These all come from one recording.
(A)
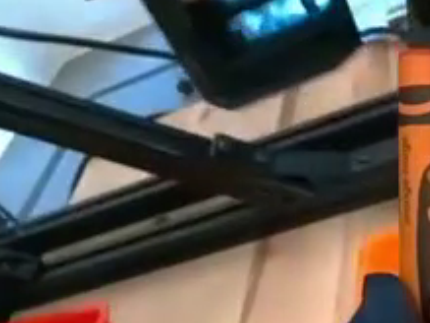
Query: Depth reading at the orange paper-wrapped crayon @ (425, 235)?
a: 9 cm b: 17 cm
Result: a
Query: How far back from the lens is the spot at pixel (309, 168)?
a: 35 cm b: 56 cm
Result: a
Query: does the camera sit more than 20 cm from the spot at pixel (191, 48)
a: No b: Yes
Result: a
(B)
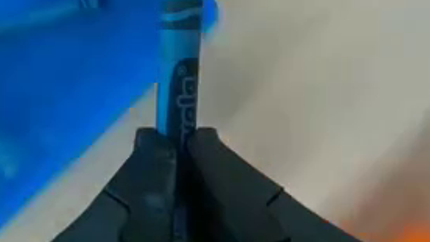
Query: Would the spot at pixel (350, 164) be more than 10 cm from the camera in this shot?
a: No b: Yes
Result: b
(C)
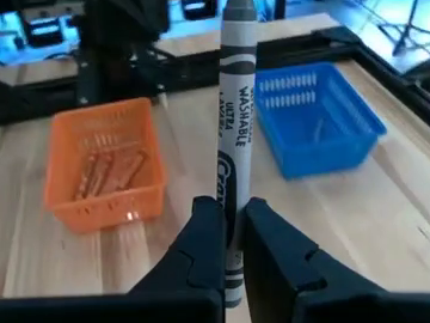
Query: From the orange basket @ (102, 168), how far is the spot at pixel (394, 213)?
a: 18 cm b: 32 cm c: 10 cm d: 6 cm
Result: b
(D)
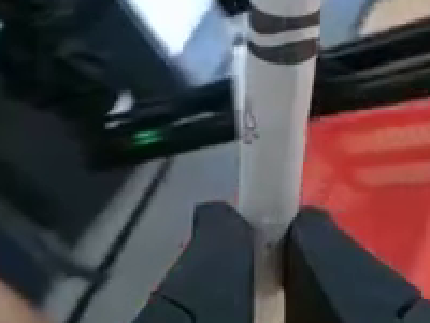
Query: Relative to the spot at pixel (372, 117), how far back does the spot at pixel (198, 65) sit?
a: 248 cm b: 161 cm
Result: a
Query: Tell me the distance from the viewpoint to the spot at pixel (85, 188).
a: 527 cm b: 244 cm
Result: b
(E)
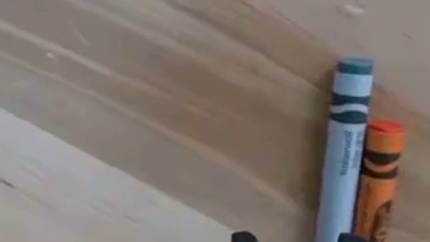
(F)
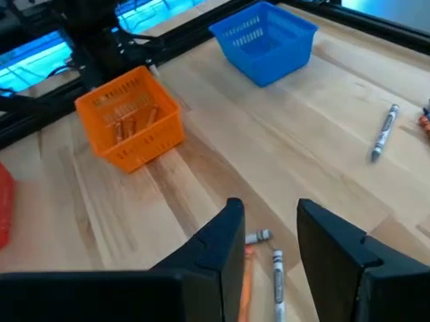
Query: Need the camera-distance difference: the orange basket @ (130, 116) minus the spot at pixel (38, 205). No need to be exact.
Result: 7 cm
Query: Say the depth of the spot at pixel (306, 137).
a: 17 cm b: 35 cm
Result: b
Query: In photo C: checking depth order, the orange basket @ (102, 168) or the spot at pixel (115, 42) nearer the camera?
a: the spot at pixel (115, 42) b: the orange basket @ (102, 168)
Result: a
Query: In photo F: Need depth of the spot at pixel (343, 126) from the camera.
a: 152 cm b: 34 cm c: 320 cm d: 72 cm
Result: b
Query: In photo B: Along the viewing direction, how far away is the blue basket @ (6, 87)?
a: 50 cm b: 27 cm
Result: b
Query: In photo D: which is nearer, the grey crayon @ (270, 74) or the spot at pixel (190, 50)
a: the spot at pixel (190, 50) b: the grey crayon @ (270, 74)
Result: b
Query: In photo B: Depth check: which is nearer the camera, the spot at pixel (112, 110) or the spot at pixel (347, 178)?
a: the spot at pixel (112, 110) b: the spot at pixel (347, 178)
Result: a
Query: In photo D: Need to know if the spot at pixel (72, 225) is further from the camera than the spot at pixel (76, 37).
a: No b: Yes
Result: b
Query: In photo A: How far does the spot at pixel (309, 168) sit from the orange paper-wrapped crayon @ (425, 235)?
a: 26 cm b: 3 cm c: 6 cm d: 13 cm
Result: a
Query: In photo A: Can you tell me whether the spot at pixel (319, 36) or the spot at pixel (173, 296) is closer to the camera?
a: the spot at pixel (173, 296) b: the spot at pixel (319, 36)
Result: b
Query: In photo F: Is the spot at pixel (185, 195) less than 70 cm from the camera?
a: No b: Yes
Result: b
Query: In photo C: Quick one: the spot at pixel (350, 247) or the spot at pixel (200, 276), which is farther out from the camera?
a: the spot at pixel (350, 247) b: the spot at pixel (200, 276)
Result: a
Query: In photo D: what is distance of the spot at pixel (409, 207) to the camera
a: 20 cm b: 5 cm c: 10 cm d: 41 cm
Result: d
